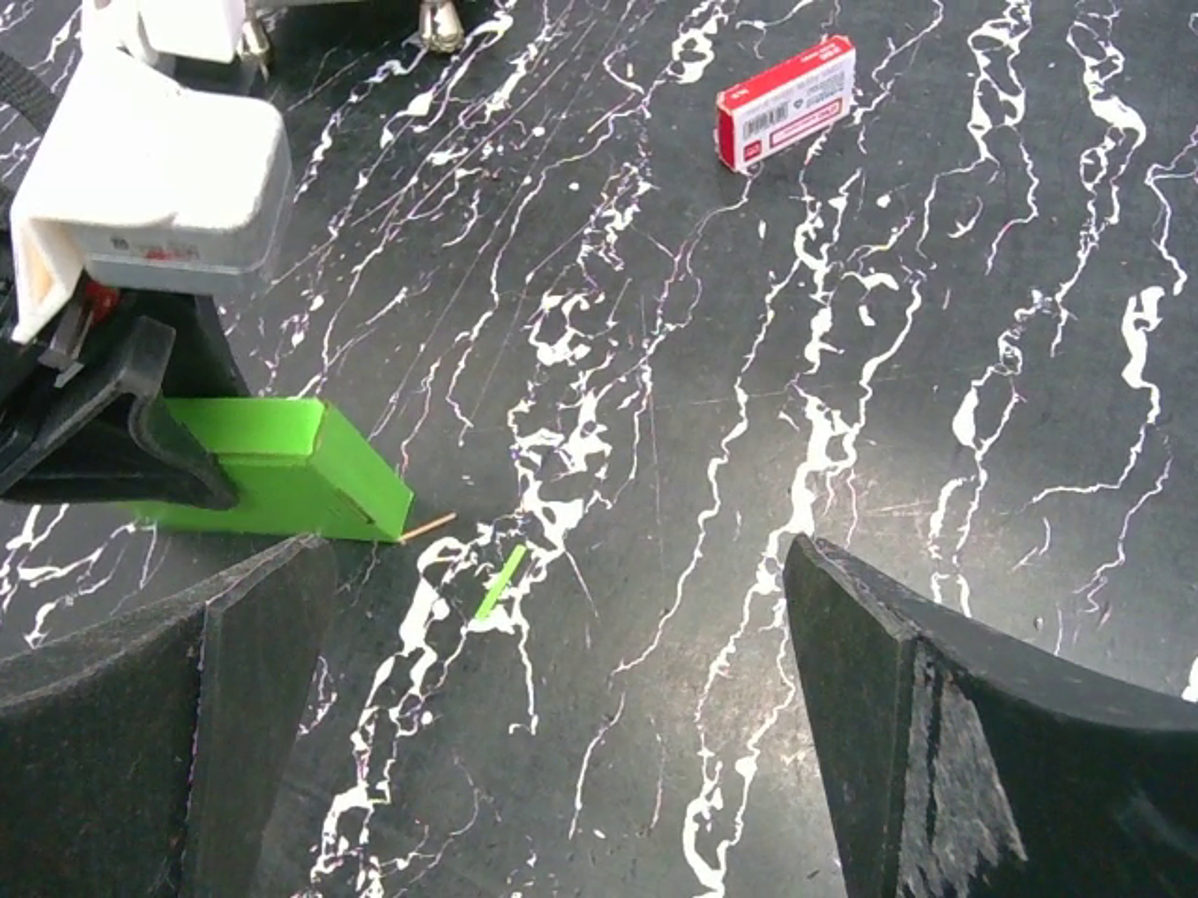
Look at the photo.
the small red carton major axis length: 0.07 m
